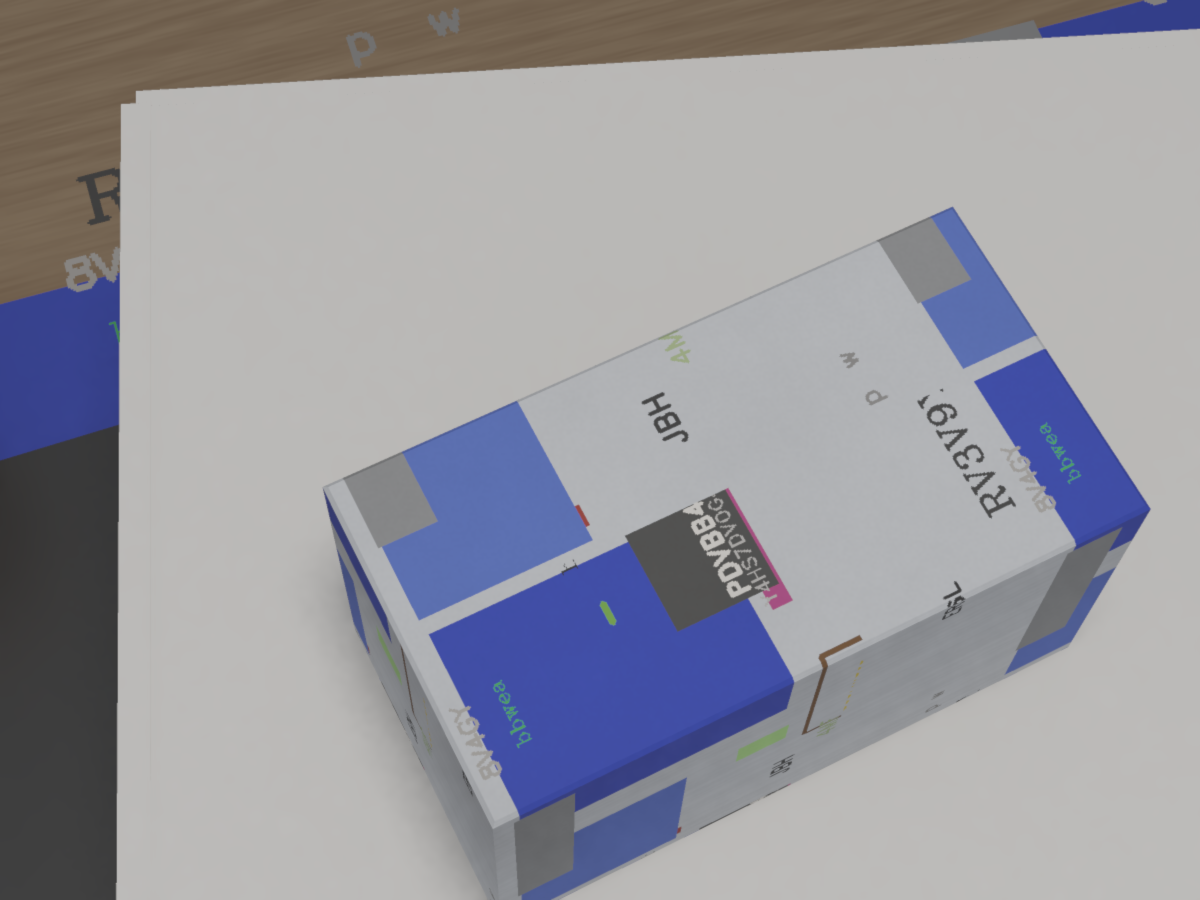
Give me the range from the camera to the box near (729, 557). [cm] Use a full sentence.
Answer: The z-distance from the camera to the box near (729, 557) is 38.4 cm.
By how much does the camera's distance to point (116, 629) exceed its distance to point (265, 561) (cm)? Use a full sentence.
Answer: The front-to-back separation from point (265, 561) back to point (116, 629) is 17.6 cm.
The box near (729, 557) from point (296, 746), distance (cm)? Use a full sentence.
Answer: The distance of the box near (729, 557) from point (296, 746) is about 10.6 cm.
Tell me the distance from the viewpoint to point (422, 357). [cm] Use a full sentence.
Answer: The z-distance from the camera to point (422, 357) is 47.7 cm.
